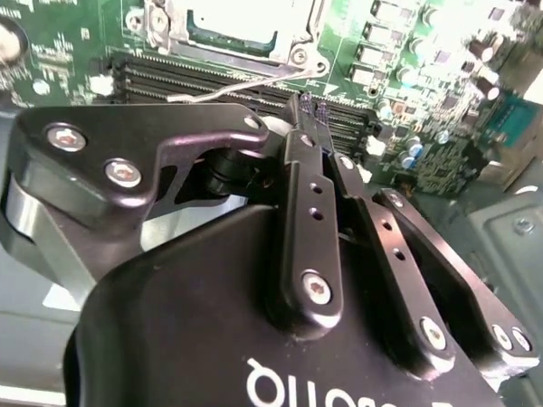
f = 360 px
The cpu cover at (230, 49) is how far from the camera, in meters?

Looks like 0.178 meters.

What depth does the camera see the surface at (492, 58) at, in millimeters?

Close to 178 millimeters.

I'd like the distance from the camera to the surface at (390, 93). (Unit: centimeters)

19.3 centimeters or so.

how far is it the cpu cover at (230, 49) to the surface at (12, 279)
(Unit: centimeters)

Best guess: 13.7 centimeters.

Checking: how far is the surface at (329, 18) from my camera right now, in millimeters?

Looks like 169 millimeters.

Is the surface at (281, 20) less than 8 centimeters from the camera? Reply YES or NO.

NO

